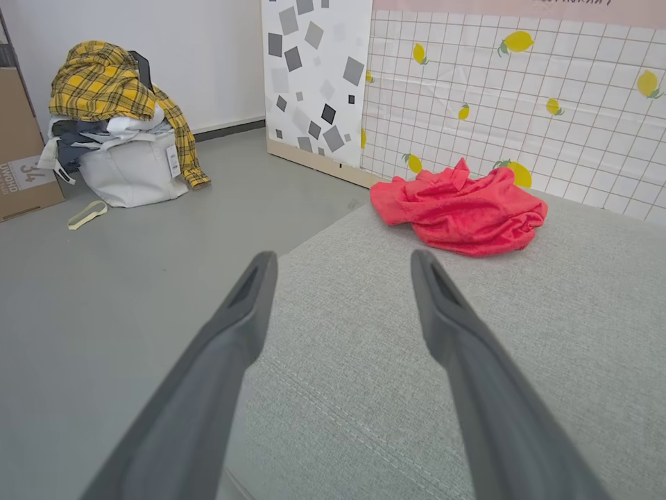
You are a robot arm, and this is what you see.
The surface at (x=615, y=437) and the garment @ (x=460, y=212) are 0.228 meters apart.
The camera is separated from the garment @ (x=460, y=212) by 0.369 meters.
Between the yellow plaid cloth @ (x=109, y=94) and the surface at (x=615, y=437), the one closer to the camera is the surface at (x=615, y=437).
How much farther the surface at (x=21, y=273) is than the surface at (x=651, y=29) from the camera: 0.193 meters.
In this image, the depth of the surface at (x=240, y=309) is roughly 0.084 meters.
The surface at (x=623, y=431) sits 0.225 meters from the camera.
